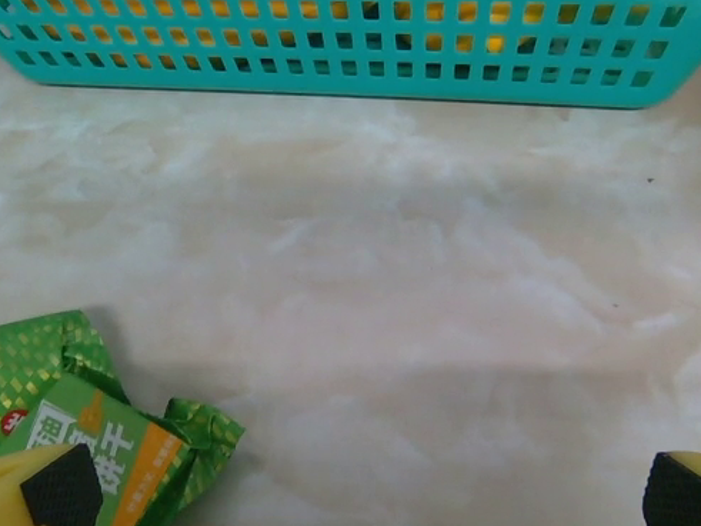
**Is it the spot at pixel 54,226 or the spot at pixel 646,418 that's closer to the camera?**
Closer: the spot at pixel 646,418

**Does the camera see the spot at pixel 498,290 from a shorter distance than the spot at pixel 199,520? True or false?**
False

**nearer the camera? the spot at pixel 44,473 or the green packet at 47,410**
The spot at pixel 44,473 is in front.

**Which of these is closer to the viewer: the spot at pixel 74,282 or the spot at pixel 364,442?**
I'd say the spot at pixel 364,442.

